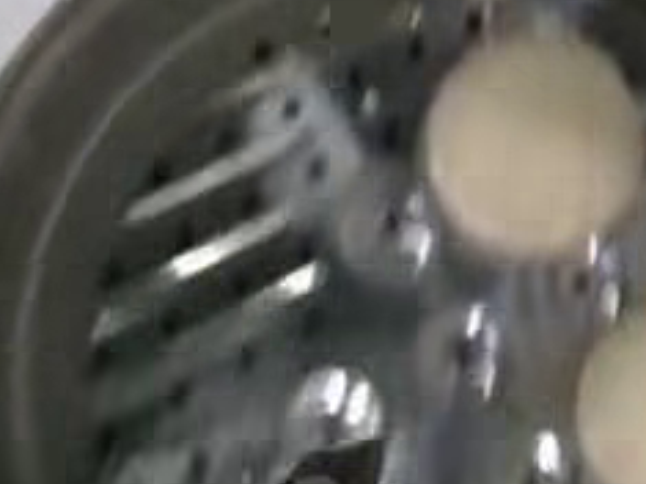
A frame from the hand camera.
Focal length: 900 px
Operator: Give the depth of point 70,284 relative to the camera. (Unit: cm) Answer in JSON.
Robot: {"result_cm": 30.7}
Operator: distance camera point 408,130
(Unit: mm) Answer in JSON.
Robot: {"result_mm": 321}
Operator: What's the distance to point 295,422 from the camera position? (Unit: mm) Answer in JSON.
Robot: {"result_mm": 312}
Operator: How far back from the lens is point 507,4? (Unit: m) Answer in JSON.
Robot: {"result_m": 0.325}
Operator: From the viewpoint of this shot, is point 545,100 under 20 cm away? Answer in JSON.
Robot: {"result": false}
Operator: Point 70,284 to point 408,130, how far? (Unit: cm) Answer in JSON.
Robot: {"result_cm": 12.1}
